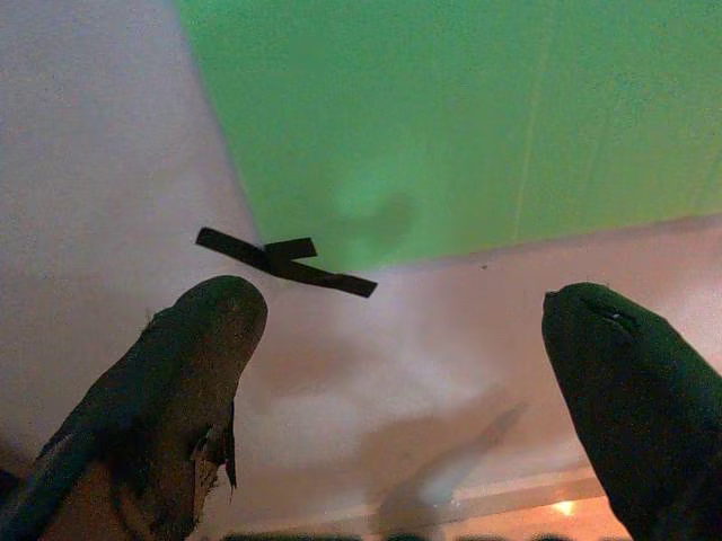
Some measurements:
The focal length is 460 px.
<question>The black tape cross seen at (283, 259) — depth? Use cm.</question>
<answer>around 29.8 centimetres</answer>
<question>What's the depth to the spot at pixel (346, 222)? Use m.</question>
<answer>around 0.283 metres</answer>
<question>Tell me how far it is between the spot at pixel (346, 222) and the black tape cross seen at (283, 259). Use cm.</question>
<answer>around 5.0 centimetres</answer>
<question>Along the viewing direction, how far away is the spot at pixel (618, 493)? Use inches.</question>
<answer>around 2.9 inches</answer>
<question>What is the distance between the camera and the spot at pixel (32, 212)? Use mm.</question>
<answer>around 252 millimetres</answer>
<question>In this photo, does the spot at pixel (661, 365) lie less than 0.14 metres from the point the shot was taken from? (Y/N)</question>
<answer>Y</answer>
